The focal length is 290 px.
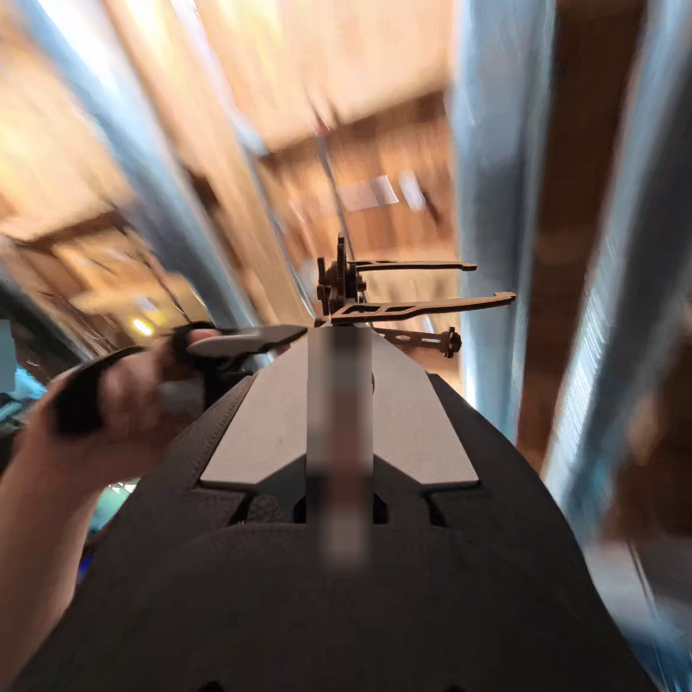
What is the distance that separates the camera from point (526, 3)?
46.00 inches

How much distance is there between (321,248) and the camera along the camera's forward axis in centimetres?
291.6

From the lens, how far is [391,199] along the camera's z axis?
7.892 feet

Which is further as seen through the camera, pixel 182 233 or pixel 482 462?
pixel 182 233

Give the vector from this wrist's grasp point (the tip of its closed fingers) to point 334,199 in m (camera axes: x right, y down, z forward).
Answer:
(-0.100, -1.281, 2.414)

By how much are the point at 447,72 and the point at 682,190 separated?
128.2 cm

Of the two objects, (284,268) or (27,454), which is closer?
(27,454)

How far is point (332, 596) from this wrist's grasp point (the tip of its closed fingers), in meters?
0.120

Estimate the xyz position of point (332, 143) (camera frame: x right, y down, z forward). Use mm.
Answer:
(-107, -1604, 2301)

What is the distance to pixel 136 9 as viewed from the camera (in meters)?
1.714

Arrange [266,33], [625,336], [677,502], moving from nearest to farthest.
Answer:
[625,336] < [266,33] < [677,502]

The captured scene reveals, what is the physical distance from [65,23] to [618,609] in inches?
255.60

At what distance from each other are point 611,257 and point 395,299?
1.623 meters

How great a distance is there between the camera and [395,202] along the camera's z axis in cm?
240.8

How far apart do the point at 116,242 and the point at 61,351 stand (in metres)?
2.559

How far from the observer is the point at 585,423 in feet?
7.113

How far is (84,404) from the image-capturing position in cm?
18.4

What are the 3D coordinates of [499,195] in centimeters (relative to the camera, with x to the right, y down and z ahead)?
(84.9, -82.9, 160.3)

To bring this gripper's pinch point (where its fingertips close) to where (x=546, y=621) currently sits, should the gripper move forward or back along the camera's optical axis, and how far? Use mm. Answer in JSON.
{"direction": "back", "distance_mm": 111}

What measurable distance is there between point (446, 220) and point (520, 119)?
983 mm

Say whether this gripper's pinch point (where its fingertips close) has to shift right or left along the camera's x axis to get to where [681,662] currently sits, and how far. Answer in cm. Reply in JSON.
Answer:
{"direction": "right", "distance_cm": 341.2}

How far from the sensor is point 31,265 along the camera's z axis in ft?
14.755

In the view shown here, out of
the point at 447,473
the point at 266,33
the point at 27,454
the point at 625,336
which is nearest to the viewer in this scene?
the point at 447,473

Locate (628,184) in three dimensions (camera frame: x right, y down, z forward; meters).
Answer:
(1.331, -0.762, 1.369)

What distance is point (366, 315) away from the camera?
0.125m

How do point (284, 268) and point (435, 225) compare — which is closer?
point (435, 225)

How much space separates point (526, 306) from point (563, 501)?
6.755 feet
